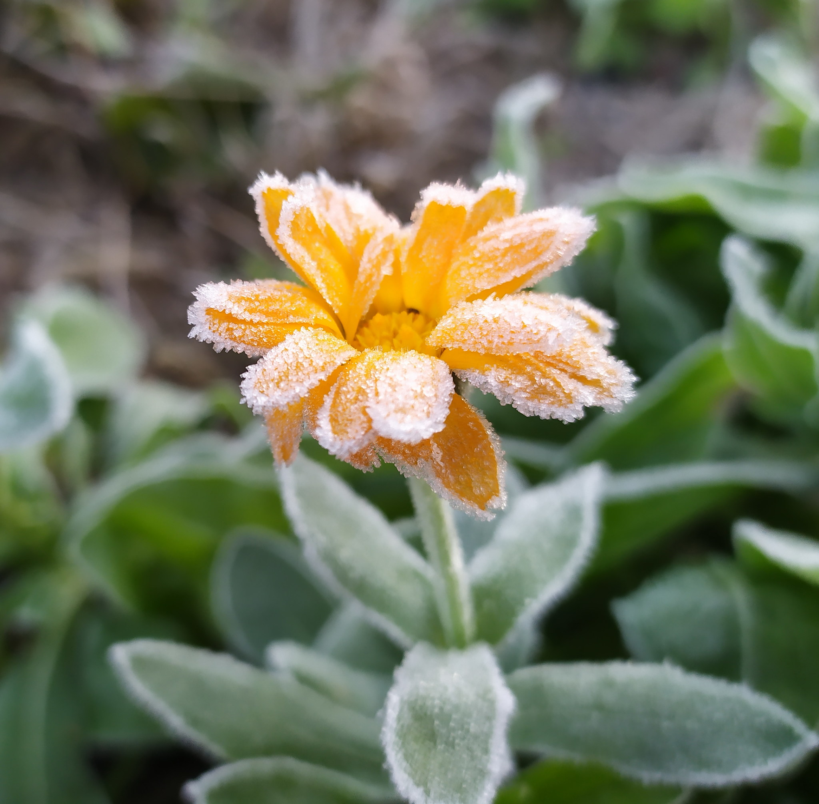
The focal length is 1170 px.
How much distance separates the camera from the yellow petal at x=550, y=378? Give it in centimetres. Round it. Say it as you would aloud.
Twelve centimetres
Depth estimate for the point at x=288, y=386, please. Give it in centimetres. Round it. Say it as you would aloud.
Eleven centimetres
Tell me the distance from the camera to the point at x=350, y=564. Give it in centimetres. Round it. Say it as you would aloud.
Fifteen centimetres
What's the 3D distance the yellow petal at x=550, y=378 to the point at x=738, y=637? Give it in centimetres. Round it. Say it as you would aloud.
Seven centimetres
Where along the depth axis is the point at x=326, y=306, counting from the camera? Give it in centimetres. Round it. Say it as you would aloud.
Twelve centimetres
